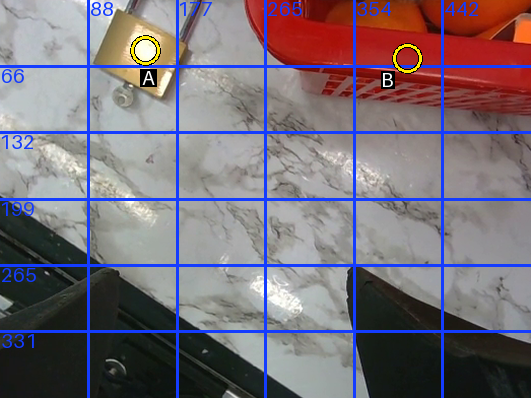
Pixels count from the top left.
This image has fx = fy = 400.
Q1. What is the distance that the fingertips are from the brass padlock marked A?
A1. ~25.8 centimetres.

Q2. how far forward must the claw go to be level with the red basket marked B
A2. ~3.1 centimetres.

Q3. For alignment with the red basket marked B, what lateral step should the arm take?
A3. Right 5.4 centimetres.

